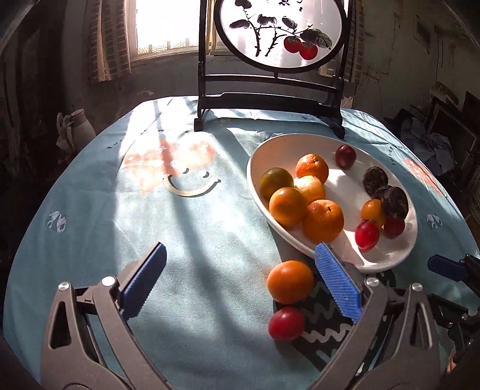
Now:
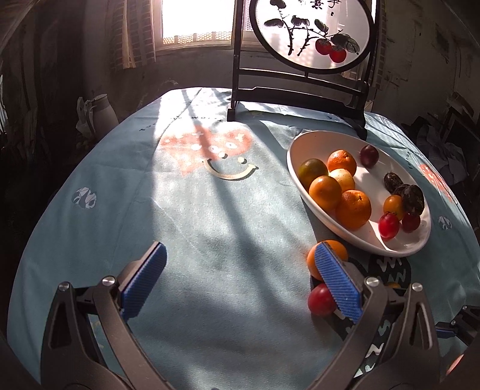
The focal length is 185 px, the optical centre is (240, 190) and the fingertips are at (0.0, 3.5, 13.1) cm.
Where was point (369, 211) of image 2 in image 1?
[341, 223]
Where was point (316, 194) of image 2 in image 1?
[275, 210]
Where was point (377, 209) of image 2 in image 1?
[354, 216]
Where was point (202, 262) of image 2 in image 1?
[159, 285]
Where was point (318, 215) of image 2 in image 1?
[279, 232]
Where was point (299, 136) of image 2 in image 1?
[265, 141]
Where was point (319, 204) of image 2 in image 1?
[278, 220]
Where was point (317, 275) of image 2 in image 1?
[280, 297]
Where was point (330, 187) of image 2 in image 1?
[291, 200]
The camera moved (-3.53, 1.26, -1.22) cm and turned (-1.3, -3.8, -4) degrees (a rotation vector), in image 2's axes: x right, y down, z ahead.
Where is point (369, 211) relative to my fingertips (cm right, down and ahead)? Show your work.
Match in image 1: (341, 223)
Lens distortion: significant, but it mostly cancels in the depth
Corrected for the turn = (341, 223) rotated by (1.3, 3.8, 4) degrees = (355, 228)
Parallax in y = 228 - 211 = 17 px
Pixels from centre = 228 - 190 = 38 px
Depth = (focal length × move down - pixels from centre × move ahead) / parallax = (185 × 1.26 - 38 × (-1.22)) / 17 = (233.1 - (-46.36)) / 17 = 279.46 / 17 = 16.4 cm
Right of the camera ≈ 14.1 cm
Down from the camera ≈ 2.4 cm
Offset = (right, down, depth) - fingertips = (14.1, 2.4, 16.4) - (0.0, 3.5, 13.1) = (14.1, -1.1, 3.3) cm
Between the fingers? no
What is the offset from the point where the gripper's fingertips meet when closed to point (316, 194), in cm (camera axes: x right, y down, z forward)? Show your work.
Match in image 1: (275, 210)
Lens distortion: too large to triangulate
Depth by eye ≈ 17.9 cm
Right of the camera ≈ 7.9 cm
Down from the camera ≈ 0.5 cm
Offset = (right, down, depth) - fingertips = (7.9, 0.5, 17.9) - (0.0, 3.5, 13.1) = (7.9, -3.0, 4.8) cm
Between the fingers? no
